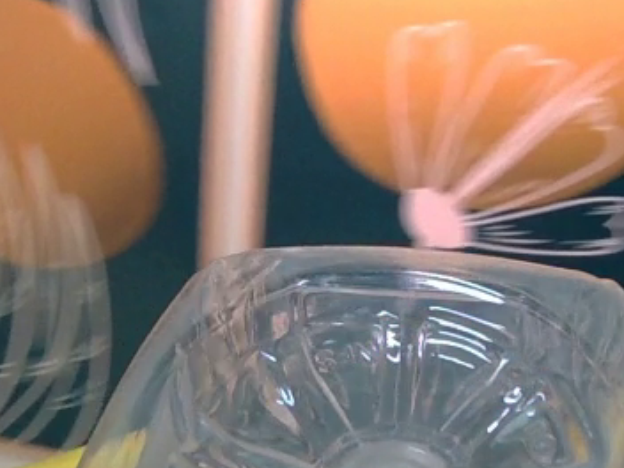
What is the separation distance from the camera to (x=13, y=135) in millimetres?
574

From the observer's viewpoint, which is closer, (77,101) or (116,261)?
(77,101)

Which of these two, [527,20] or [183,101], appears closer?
[527,20]

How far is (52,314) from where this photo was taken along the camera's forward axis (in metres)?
0.632

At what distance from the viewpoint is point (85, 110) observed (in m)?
0.552

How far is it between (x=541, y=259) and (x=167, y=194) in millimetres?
295

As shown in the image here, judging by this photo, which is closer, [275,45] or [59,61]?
[275,45]

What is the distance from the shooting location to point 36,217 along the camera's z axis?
23.54 inches

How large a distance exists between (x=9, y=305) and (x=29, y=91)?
0.199m

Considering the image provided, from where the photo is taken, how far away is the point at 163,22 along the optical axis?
1.678 feet

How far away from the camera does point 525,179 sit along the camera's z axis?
497 millimetres

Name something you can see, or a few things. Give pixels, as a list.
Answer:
- clear bottle (389, 463)

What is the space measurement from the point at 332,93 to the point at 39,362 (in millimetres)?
373

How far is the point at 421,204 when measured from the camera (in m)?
0.521

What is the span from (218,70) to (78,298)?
0.800 ft

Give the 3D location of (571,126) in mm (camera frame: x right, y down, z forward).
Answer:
(181, -75, 476)

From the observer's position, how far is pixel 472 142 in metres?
0.496

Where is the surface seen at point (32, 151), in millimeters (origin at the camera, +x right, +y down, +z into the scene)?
(-225, -67, 575)
